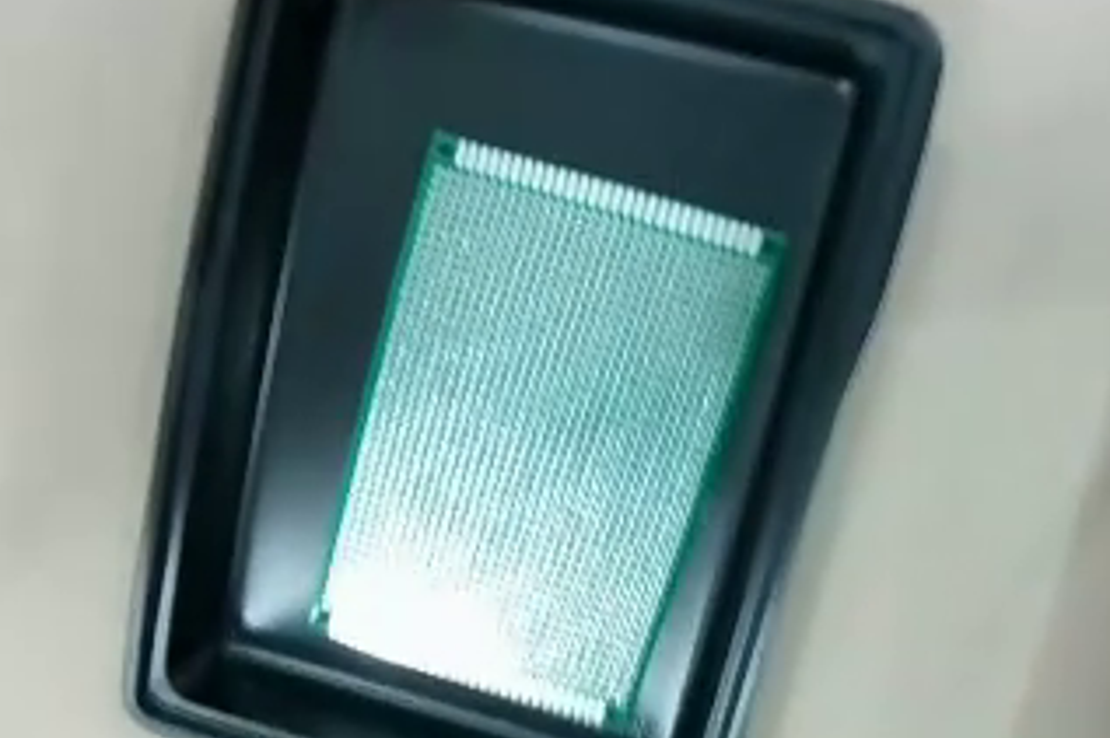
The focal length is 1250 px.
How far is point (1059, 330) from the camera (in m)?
0.257
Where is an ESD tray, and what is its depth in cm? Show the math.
Location: (208, 337)
Edges: (182, 294), (824, 454)
Span in pixels = √((824 - 182)² + (454 - 294)²) = 662 px
True span ≈ 13.5 cm
Distance = focal length · true span / span in pixels = 1250 · 13.5 / 662 = 25.5 cm
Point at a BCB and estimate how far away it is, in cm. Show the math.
Location: (544, 438)
Edges: (461, 684), (615, 183)
Span in pixels = √((615 - 461)² + (684 - 183)²) = 524 px
True span ≈ 12.2 cm
Distance = focal length · true span / span in pixels = 1250 · 12.2 / 524 = 29.1 cm
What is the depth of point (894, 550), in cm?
27.2
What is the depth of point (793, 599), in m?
0.278
